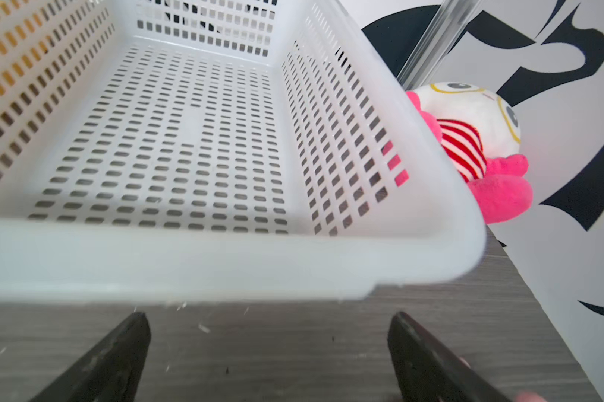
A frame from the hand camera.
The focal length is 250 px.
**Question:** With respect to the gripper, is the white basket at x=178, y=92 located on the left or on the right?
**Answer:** left

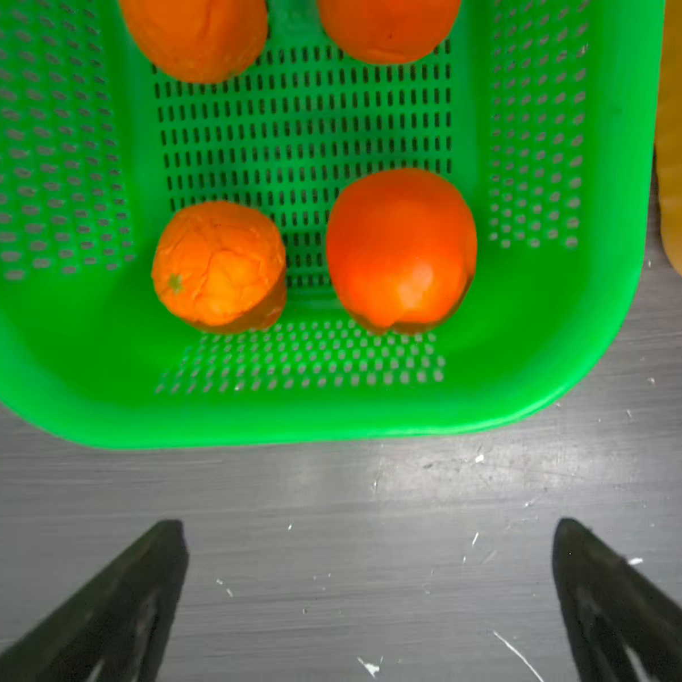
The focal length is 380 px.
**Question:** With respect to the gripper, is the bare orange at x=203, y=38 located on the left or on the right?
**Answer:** left

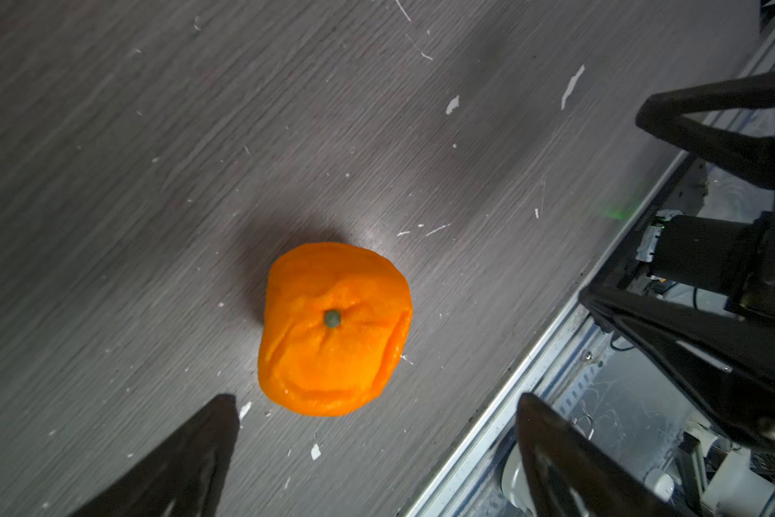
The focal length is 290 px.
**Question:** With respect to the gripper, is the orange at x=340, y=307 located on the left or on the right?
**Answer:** left

